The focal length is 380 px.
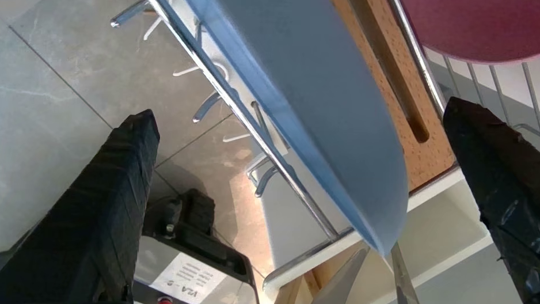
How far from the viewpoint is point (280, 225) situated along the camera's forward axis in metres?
0.275

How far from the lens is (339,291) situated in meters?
0.264

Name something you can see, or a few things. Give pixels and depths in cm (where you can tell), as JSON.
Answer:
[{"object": "silver spoon handle", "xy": [407, 286]}, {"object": "wooden slotted strip", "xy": [377, 38], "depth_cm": 19.8}, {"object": "plate", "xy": [308, 73]}]

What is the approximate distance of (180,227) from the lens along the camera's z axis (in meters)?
0.683

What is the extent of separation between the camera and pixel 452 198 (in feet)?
0.926

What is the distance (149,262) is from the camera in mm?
645

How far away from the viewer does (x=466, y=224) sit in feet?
0.890

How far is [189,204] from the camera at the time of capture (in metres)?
0.774

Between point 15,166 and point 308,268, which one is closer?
point 308,268

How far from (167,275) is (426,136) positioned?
560 mm

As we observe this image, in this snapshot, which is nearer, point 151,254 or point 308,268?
point 308,268

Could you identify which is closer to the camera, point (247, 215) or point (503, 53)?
point (503, 53)

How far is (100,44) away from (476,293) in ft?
2.429

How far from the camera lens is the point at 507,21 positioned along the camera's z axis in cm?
17.1

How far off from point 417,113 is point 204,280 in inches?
22.09

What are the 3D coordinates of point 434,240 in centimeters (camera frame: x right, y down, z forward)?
(12.0, 6.4, 27.5)

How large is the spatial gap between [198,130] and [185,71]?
0.453 feet

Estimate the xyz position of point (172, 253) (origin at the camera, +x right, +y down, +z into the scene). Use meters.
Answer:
(-0.164, 0.169, 0.638)
